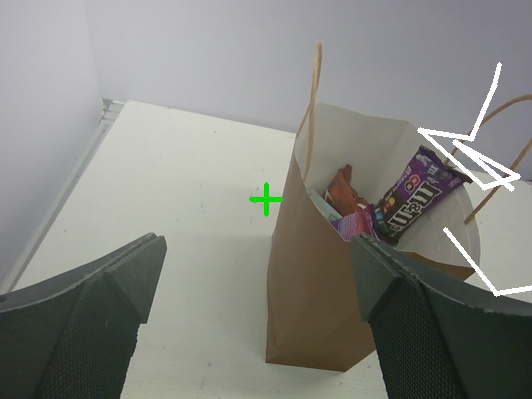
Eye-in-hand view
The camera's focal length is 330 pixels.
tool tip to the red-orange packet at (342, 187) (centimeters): 28.9
